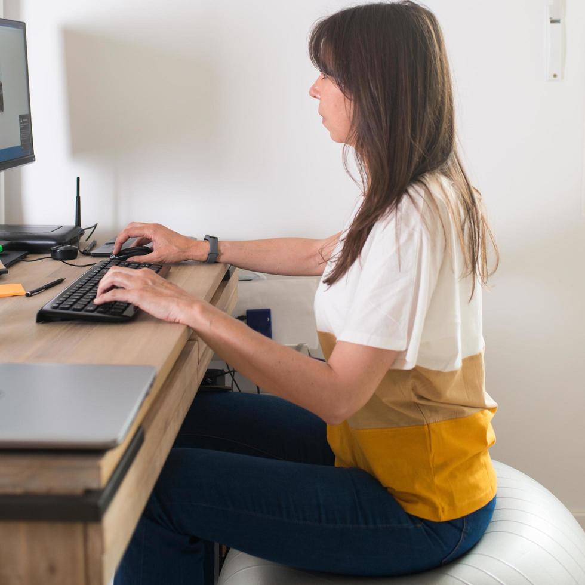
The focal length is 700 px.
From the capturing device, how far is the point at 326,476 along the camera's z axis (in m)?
1.06

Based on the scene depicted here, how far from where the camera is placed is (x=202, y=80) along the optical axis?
70.9 inches

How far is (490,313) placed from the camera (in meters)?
1.93

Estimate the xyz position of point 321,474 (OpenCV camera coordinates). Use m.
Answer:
(0.04, 0.28, 1.06)

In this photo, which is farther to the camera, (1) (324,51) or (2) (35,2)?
(2) (35,2)

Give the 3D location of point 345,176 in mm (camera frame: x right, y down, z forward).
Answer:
(142, -308, 1850)

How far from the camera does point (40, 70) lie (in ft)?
5.90

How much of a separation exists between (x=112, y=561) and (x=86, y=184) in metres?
1.37

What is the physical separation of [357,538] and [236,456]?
0.71 ft

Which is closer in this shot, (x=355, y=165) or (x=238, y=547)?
(x=238, y=547)

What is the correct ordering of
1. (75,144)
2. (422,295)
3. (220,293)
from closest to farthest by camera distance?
(422,295) → (220,293) → (75,144)

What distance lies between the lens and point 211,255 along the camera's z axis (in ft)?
4.91

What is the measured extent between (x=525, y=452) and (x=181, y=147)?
1293 mm

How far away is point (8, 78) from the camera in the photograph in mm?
1563

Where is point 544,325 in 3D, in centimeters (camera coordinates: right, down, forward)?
(70, 9, 193)

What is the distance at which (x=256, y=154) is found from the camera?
6.03ft

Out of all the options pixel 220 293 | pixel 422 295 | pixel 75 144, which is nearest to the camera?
pixel 422 295

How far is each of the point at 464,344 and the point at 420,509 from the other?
261mm

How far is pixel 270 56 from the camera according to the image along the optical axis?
179 cm

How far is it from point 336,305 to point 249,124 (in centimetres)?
88

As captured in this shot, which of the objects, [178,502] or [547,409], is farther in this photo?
[547,409]

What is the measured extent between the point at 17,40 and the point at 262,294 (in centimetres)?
84

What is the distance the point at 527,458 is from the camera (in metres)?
2.02
